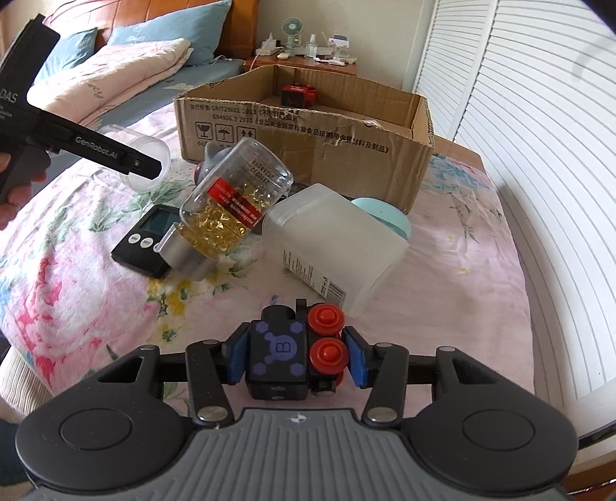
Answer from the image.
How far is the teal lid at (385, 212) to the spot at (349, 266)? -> Roughly 9 cm.
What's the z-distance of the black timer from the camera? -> Roughly 20 cm.
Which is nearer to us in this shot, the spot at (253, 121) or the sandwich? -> Not in view.
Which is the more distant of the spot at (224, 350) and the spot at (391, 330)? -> The spot at (391, 330).
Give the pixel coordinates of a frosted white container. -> (335, 239)
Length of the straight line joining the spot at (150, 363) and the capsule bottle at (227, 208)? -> Roughly 11 cm.
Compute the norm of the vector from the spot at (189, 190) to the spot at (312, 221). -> Roughly 14 cm.
